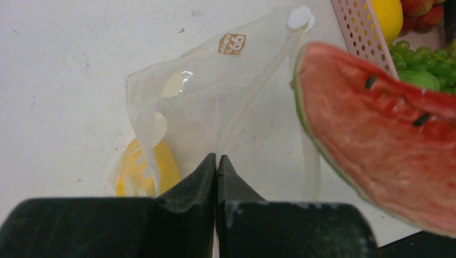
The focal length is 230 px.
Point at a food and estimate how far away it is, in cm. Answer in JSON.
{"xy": [379, 123], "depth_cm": 9.3}
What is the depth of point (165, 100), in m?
0.36
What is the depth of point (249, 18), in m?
0.38
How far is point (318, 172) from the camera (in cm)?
35.1
